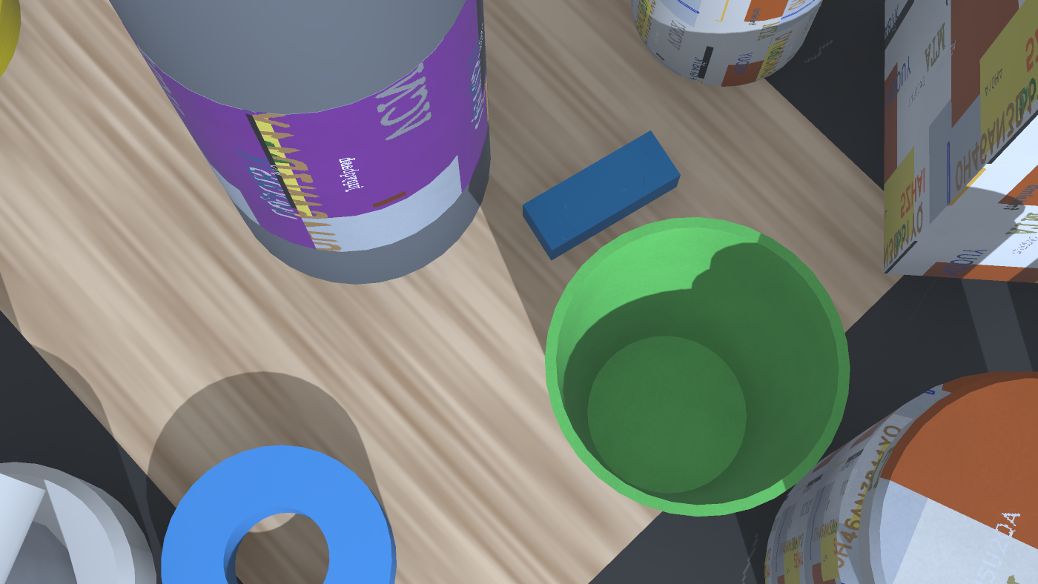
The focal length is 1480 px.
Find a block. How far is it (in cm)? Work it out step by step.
Pixel: (600, 195)
Edges: (534, 234), (667, 156)
Size in the image = sqrt((667 - 534)^2 + (234 - 156)^2) = 154 px
True size: about 5.1 cm
Depth = focal length * true size / size in the image = 1480 * 5.1 / 154 = 49.0 cm
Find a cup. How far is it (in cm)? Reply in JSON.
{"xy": [697, 366], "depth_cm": 47.6}
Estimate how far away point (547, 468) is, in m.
0.47
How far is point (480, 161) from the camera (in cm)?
45.8
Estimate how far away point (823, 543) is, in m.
0.37
